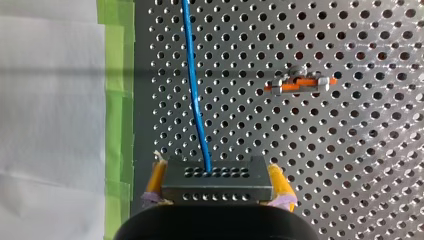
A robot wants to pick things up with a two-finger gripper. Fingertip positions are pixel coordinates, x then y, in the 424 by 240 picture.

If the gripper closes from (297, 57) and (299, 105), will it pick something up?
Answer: Yes

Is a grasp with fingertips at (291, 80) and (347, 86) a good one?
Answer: No

